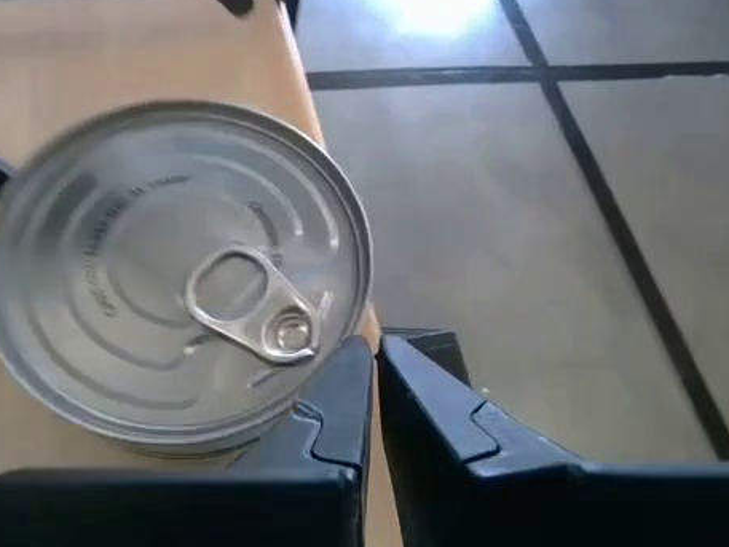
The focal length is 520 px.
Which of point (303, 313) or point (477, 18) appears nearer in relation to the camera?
point (303, 313)

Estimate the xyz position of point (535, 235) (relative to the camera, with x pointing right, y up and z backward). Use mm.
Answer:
(464, 104, -1446)

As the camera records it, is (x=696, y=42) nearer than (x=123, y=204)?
No

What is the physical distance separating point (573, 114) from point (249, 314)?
1805 millimetres

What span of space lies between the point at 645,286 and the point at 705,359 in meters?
0.233

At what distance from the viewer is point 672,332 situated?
1.392 metres

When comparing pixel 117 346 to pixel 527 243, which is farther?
pixel 527 243

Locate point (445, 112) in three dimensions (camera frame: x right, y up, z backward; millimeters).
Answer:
(245, 489, -1595)

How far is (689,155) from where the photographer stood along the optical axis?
1714 millimetres

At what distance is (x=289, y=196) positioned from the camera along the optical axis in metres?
0.125

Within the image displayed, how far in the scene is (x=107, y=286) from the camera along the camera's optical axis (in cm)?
11.7

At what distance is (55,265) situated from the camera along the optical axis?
0.115 meters

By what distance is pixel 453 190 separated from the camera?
4.785ft

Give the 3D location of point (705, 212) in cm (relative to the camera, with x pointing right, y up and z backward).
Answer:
(102.7, 18.3, -161.1)

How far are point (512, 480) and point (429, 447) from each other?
2.0 centimetres

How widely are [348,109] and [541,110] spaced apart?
0.628 metres

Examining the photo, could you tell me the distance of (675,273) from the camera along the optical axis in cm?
148.3

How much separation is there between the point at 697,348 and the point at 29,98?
1.577 meters

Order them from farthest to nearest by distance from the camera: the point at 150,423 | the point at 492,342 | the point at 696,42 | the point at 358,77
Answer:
1. the point at 696,42
2. the point at 358,77
3. the point at 492,342
4. the point at 150,423

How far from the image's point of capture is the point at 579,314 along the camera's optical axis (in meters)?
1.358

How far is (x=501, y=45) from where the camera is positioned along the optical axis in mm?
1792

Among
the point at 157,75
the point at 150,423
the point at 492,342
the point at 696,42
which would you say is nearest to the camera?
the point at 150,423

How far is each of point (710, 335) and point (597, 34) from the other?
45.35 inches
